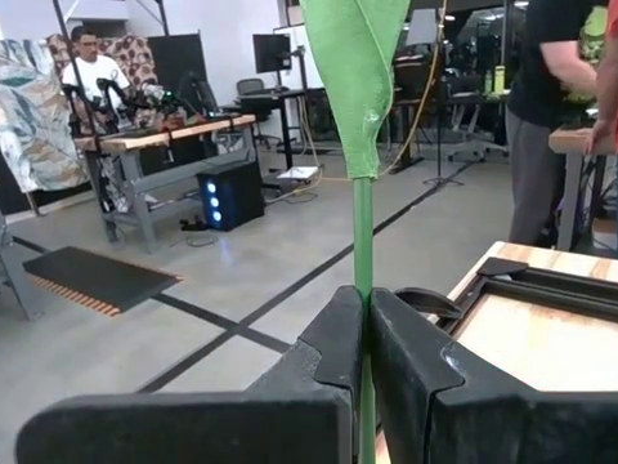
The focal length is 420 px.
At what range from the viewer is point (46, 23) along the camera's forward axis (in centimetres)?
461.3

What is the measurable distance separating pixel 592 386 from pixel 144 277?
2.798 m

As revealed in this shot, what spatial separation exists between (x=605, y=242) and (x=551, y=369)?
1.937m

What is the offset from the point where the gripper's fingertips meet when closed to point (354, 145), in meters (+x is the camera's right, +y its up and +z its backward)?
(-0.004, 0.041, 0.008)

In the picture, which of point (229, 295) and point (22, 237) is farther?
point (22, 237)

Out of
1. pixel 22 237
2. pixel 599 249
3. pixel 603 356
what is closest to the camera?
pixel 603 356

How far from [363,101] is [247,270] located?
270.8 cm

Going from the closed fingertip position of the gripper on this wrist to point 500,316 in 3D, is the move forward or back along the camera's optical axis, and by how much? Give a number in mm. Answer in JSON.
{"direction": "forward", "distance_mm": 436}

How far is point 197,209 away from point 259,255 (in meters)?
1.044

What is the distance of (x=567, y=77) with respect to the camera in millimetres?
1493

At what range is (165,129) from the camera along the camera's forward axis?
3.157 meters

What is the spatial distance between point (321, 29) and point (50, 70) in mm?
5630

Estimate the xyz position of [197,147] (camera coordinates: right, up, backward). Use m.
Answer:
(-0.956, 0.724, -3.634)

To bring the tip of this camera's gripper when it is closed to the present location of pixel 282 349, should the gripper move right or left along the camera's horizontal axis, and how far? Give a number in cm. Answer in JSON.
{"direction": "left", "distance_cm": 13.6}

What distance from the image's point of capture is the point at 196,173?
335.2 cm

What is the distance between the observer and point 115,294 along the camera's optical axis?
264.6 cm

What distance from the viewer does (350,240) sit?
3027 millimetres

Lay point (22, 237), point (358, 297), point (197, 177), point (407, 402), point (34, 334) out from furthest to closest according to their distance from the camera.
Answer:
point (22, 237), point (197, 177), point (34, 334), point (358, 297), point (407, 402)

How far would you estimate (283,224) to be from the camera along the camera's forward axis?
3.458m

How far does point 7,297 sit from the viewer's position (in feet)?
9.204

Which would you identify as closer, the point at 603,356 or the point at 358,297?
the point at 358,297

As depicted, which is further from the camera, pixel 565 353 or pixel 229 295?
pixel 229 295

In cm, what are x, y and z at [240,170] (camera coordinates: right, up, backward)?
(-55.7, 49.5, -342.1)

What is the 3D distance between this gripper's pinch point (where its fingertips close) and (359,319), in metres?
0.024

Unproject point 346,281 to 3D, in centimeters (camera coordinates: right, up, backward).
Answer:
(22.6, -29.4, -246.1)

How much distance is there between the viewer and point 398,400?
74 mm

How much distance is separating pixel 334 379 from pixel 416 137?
4.879m
